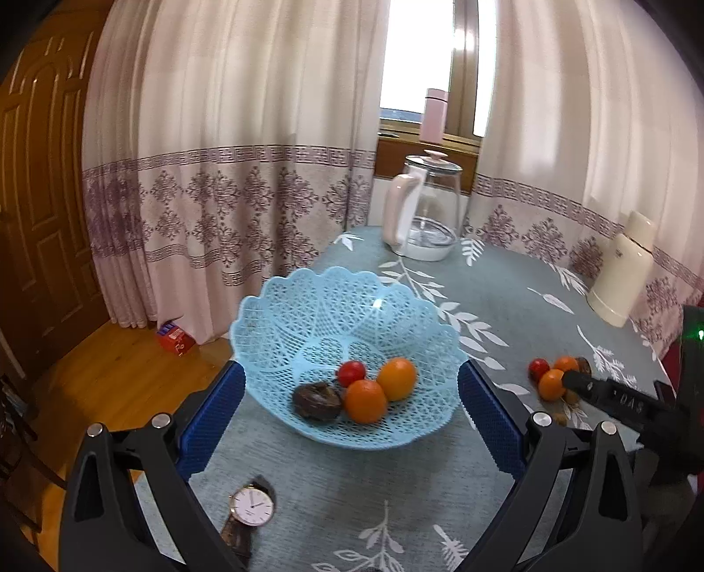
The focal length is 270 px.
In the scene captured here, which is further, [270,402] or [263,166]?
[263,166]

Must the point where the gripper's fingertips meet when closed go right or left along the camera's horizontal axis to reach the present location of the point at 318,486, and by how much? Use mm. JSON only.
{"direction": "left", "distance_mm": 23}

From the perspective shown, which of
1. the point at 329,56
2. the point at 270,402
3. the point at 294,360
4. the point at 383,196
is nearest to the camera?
the point at 270,402

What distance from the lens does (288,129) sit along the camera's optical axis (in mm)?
637

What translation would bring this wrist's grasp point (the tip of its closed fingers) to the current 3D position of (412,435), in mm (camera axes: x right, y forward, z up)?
(47, 42, -72)

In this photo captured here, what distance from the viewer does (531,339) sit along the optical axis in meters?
0.332

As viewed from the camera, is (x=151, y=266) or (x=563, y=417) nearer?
(x=563, y=417)

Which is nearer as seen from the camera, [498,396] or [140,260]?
[498,396]

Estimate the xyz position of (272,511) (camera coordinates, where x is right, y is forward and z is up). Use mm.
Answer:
(-56, 142, -163)

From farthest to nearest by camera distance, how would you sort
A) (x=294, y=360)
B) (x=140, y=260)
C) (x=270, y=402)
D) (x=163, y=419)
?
(x=140, y=260), (x=294, y=360), (x=270, y=402), (x=163, y=419)

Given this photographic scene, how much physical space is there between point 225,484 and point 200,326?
1132mm

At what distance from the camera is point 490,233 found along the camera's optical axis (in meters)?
0.636

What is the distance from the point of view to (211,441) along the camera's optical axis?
0.073 m

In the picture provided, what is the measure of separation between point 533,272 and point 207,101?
1.088m

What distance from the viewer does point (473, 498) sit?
0.155 meters

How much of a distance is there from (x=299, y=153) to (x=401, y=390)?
0.645 meters

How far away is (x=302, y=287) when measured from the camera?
0.999 ft

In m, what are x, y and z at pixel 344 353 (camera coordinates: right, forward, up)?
(-0.005, 0.285, -0.069)

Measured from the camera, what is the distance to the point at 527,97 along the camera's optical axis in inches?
17.38

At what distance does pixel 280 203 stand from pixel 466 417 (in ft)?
2.340

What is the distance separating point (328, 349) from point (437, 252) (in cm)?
32.4

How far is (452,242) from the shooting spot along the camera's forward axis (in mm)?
523

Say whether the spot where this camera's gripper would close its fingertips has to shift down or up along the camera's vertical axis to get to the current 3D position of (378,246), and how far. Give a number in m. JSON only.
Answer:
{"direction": "up", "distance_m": 0.119}

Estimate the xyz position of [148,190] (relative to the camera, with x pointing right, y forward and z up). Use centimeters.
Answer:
(-81.2, 81.9, 39.5)

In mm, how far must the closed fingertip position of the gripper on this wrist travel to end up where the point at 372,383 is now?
100

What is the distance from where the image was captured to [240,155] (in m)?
0.673

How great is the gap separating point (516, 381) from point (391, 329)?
171 mm
